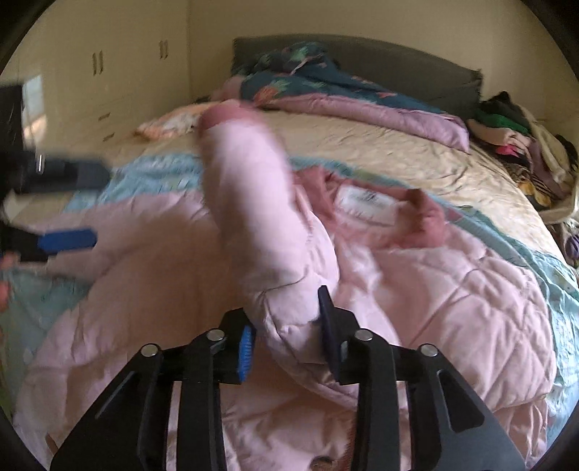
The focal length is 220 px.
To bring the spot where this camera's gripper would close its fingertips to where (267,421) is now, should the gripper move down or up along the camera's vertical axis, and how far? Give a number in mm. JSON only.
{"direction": "down", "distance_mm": 79}

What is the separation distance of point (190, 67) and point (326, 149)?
244.6cm

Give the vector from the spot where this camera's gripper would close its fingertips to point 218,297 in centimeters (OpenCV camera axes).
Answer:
(-6.1, 1.5, 5.1)

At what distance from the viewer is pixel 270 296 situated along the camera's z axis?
0.09 metres

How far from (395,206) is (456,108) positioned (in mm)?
1649

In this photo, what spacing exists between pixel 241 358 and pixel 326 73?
4.496 feet

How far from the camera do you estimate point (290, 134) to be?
650mm

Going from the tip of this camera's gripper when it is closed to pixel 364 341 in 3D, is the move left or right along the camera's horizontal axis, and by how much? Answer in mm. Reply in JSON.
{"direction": "right", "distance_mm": 26}

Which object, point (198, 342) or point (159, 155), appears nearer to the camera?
point (198, 342)

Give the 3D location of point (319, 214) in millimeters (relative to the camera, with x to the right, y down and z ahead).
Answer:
(37, -28, 258)

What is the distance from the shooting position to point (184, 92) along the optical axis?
76.22 inches

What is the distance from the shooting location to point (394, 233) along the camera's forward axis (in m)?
0.26

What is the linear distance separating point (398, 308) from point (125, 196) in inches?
18.92

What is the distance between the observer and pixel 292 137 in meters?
0.62

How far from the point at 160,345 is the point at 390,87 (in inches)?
71.50

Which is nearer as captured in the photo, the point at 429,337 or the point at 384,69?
the point at 429,337

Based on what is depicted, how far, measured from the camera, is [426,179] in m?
0.45

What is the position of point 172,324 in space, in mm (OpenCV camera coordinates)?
(-94, 71, 154)

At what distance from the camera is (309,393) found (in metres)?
0.12

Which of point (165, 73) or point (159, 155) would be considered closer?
point (159, 155)

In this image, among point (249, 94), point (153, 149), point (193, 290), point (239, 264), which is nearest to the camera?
point (239, 264)

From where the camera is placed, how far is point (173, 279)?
0.19 m

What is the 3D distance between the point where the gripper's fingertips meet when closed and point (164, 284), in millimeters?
127

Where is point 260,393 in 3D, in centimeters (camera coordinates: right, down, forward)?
(-1.9, 10.3, 12.1)

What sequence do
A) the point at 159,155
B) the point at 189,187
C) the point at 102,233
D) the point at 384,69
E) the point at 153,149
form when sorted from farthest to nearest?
the point at 384,69
the point at 153,149
the point at 159,155
the point at 189,187
the point at 102,233

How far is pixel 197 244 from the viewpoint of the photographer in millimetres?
224

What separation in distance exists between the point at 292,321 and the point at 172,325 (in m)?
0.12
